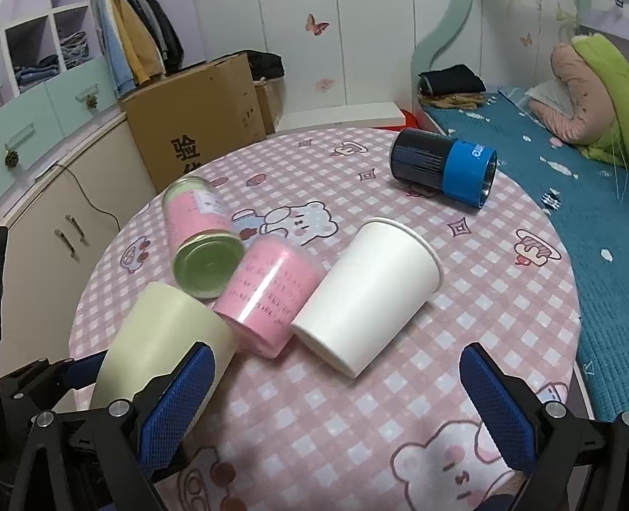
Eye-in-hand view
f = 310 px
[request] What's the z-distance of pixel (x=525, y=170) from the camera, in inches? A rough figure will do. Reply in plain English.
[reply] Pixel (x=525, y=170) has a depth from the camera of 33 inches.
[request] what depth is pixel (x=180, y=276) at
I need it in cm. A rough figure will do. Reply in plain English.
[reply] The camera sees pixel (x=180, y=276) at a depth of 24 centimetres.
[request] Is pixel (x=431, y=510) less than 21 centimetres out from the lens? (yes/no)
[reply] Yes
